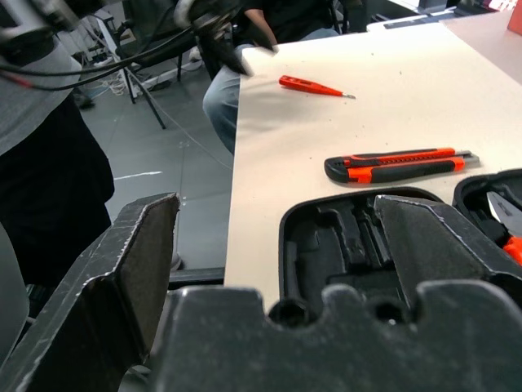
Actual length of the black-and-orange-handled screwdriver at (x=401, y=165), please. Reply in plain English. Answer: 149 mm.
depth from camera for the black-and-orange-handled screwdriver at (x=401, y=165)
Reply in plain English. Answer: That's 320 mm.
